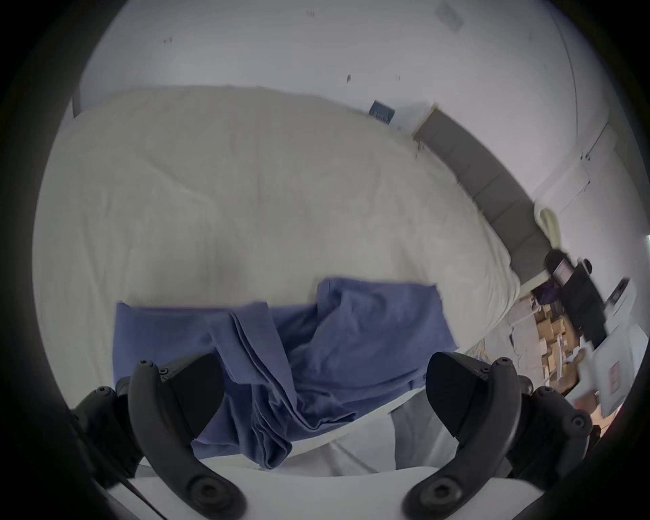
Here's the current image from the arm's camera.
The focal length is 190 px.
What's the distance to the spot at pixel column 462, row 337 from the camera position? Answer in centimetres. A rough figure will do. 32cm.
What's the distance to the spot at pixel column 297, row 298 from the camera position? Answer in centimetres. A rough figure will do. 22cm.
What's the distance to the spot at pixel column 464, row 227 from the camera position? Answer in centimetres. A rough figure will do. 59cm.
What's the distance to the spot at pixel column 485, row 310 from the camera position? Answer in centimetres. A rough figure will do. 41cm.
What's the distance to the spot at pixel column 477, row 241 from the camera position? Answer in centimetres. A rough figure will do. 59cm.
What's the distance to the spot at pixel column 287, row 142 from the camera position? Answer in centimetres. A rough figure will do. 39cm.
